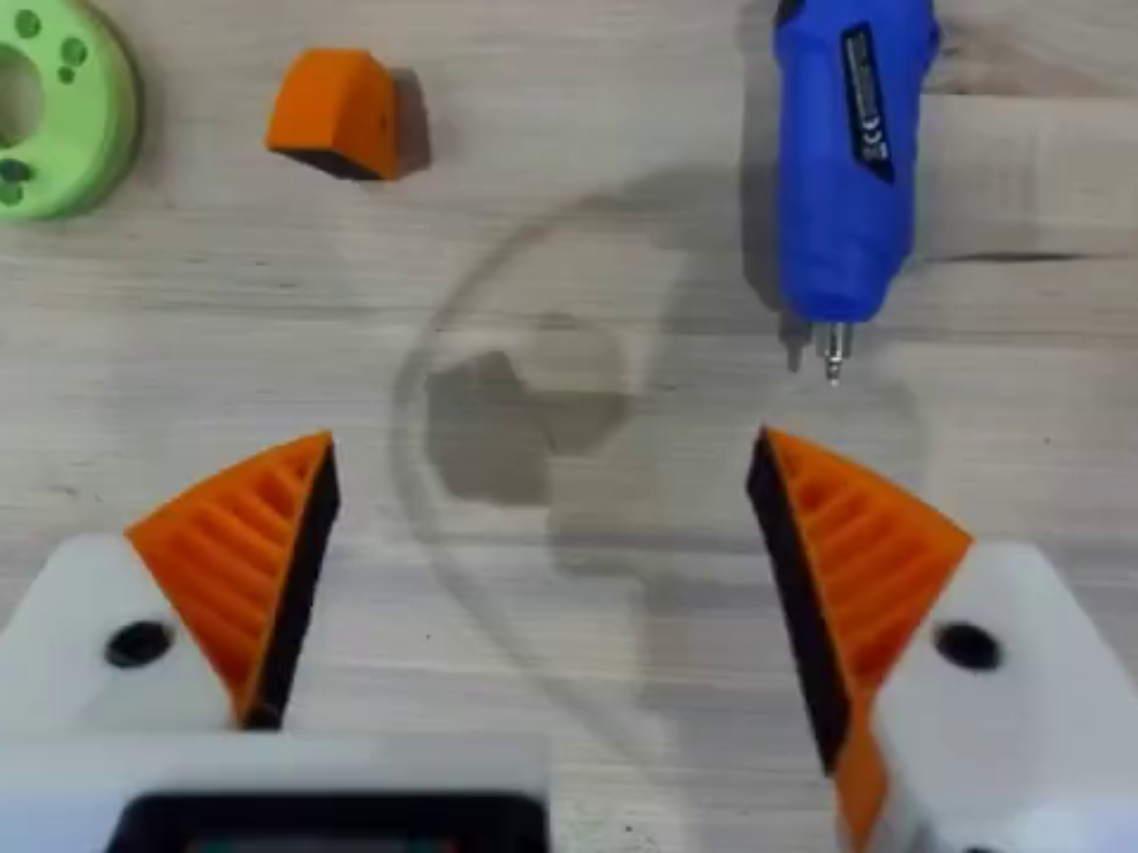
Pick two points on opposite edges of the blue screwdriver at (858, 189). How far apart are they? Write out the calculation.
Physical size ≈ 4.4 cm
Edges: (778, 189), (913, 189)
Apparent size = 913 - 778 = 135 px
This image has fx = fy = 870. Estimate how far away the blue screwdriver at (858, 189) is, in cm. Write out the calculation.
Depth = focal length · physical size / apparent size = 870 · 4.4 / 135 = 28.4 cm
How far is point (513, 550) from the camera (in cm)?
35.7
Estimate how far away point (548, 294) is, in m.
0.340
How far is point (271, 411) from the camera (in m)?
0.353
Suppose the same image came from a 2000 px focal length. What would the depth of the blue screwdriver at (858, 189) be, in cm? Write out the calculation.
Depth = focal length · physical size / apparent size = 2000 · 4.4 / 135 = 65.2 cm
